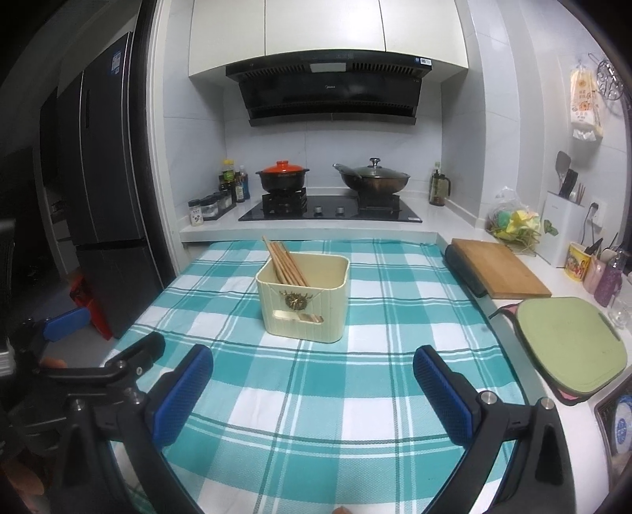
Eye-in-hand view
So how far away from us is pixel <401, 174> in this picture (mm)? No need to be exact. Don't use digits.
nine hundred fifty-one millimetres
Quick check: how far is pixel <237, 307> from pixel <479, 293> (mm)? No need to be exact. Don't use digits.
five hundred seventy-four millimetres
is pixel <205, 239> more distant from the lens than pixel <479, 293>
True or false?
true
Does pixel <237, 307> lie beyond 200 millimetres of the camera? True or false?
true
